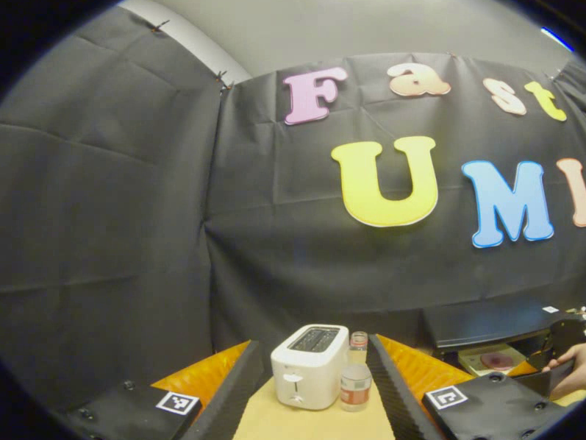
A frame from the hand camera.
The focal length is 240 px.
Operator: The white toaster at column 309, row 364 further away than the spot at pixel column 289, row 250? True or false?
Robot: False
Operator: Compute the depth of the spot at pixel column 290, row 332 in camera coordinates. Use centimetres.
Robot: 73.9 centimetres
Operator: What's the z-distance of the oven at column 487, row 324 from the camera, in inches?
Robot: 12.2 inches
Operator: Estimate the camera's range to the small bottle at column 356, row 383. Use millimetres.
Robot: 336 millimetres
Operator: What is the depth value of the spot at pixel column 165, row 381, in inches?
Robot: 2.9 inches
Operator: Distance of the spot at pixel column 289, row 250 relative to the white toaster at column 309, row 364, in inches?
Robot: 18.1 inches
